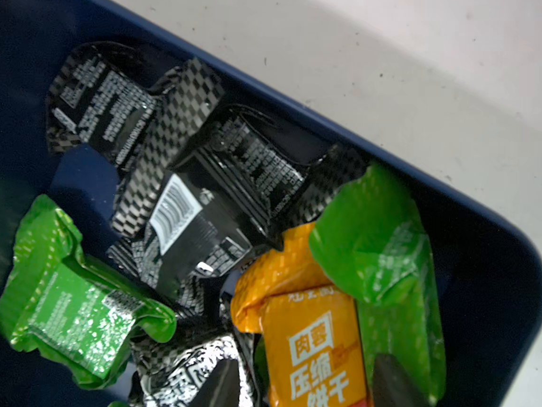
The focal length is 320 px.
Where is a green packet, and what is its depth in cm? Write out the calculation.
Pixel: (69, 312)
Edges: (27, 351), (106, 265)
Apparent span = √((106 - 27)² + (351 - 265)²) = 117 px
True span ≈ 5.0 cm
Distance from the camera = focal length × true span / apparent span = 320 × 5.0 / 117 = 13.7 cm
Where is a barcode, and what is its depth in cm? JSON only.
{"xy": [176, 209], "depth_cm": 11.1}
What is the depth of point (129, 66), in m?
0.130
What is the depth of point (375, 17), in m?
0.144
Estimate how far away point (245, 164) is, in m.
0.129
